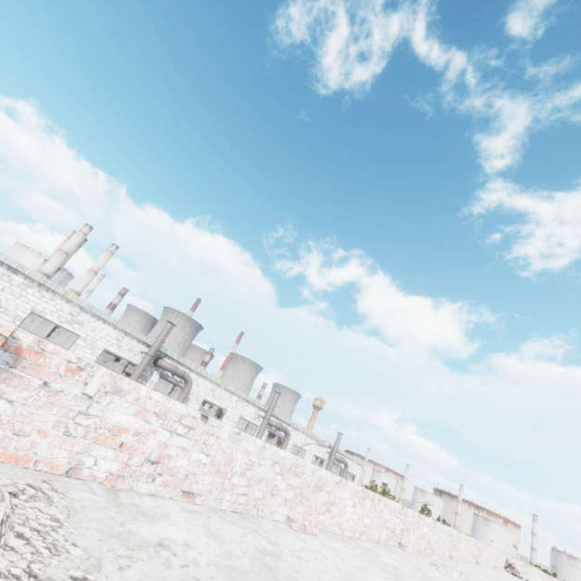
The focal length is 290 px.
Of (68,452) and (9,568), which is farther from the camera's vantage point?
(68,452)

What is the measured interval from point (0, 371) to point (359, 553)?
5.15 metres

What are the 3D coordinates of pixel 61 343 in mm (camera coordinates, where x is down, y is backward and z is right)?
(6002, -32291, -25343)

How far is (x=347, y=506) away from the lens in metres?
5.12

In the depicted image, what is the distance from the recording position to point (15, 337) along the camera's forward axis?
207 centimetres

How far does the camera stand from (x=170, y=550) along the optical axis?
1966mm

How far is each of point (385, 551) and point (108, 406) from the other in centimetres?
601

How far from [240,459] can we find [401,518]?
5.58 meters

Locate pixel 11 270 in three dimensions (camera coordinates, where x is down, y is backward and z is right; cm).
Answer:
(-106, -1618, -1548)

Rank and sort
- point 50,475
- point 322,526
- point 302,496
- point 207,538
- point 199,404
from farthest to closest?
point 199,404 > point 322,526 > point 302,496 > point 207,538 > point 50,475

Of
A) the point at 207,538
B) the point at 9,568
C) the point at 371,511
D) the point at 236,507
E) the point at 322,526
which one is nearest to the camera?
the point at 9,568

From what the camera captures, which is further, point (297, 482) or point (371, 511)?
point (371, 511)

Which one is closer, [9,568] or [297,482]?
[9,568]

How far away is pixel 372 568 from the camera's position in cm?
390

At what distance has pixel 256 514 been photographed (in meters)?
3.64

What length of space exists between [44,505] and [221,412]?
147ft

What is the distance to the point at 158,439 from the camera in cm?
278

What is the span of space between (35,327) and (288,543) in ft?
126

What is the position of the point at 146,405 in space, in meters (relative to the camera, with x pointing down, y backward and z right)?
(1.07, -2.71, -1.34)

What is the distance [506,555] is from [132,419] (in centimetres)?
2504

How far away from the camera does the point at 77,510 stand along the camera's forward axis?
189 centimetres

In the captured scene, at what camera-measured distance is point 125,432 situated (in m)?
2.57

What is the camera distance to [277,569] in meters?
2.48
